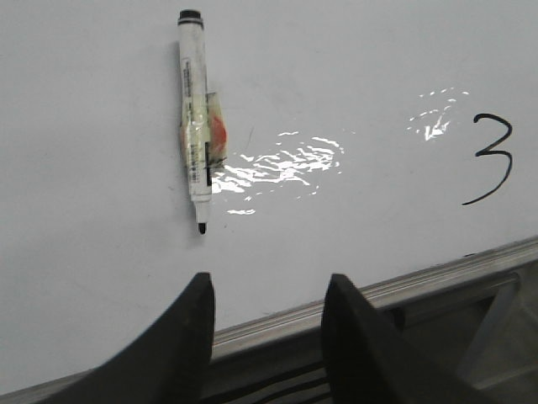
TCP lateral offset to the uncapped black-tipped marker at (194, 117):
left: 4 centimetres
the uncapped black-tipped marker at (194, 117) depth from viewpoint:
25 centimetres
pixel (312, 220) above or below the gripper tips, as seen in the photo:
above
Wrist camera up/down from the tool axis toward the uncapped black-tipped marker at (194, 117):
up
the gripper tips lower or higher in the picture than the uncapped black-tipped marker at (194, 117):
lower
